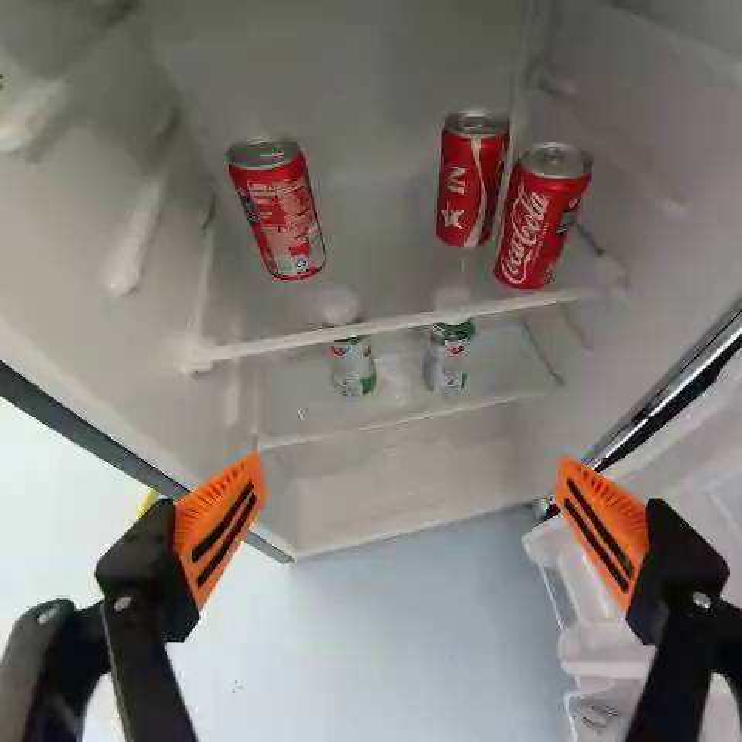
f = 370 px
i wonder if the single can is wider than 0.09 metres
Answer in JSON.
Answer: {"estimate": false}
